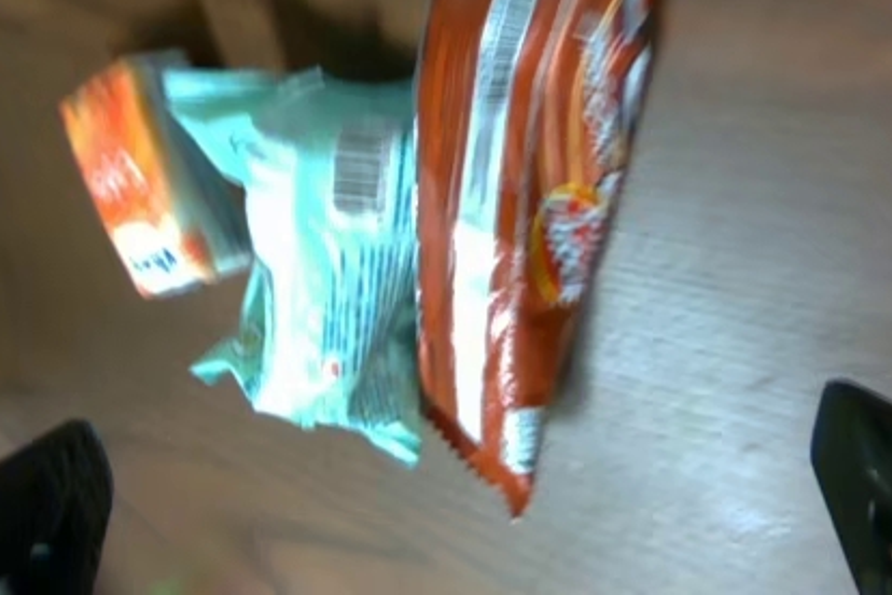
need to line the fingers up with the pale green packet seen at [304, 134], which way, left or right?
I'd say left.

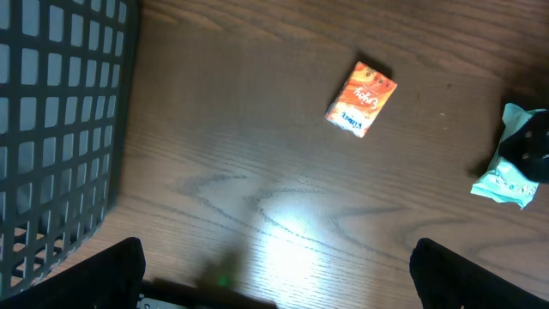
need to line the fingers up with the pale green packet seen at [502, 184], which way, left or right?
I'd say right.

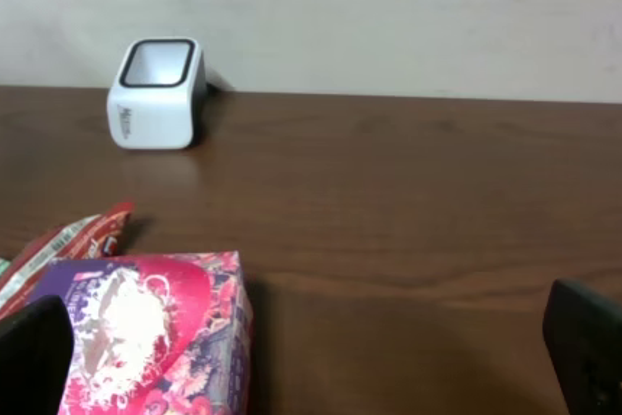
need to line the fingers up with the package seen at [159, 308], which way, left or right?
I'd say left.

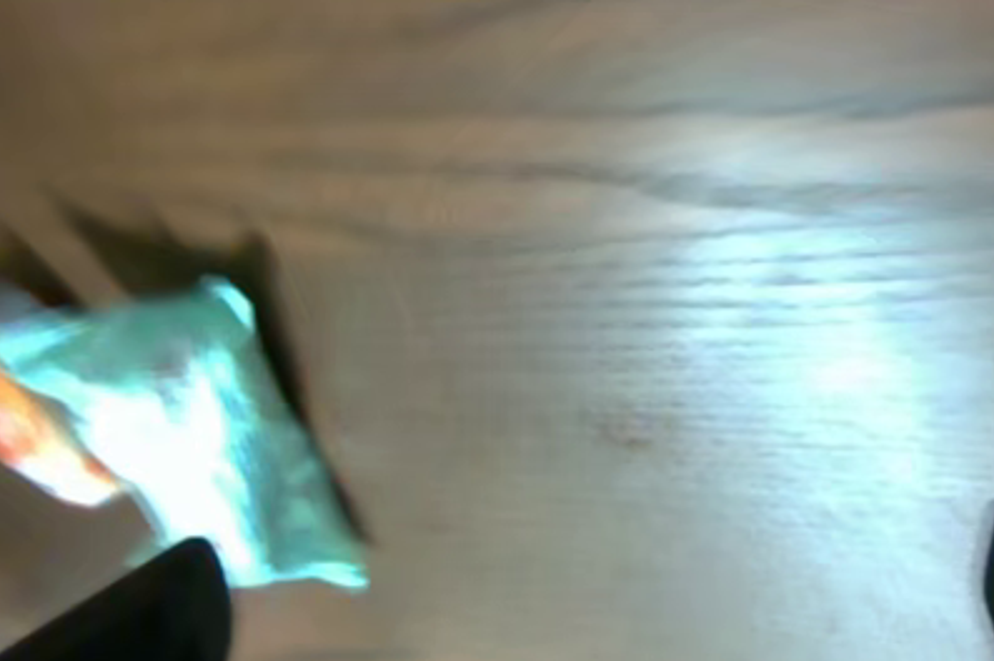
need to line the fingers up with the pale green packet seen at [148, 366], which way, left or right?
I'd say left.

